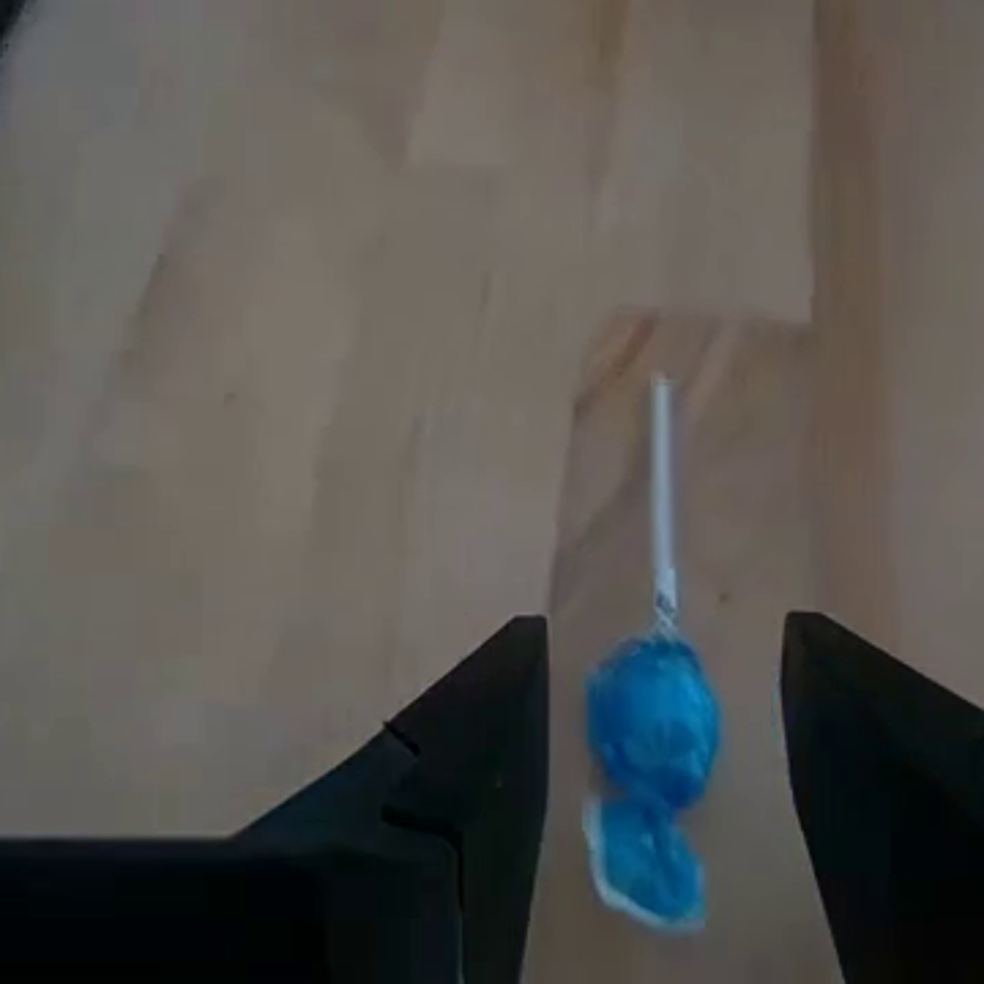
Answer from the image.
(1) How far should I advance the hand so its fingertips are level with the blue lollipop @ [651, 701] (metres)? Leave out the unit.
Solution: 0.018
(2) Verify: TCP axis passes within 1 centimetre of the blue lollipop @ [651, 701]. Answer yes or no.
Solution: no
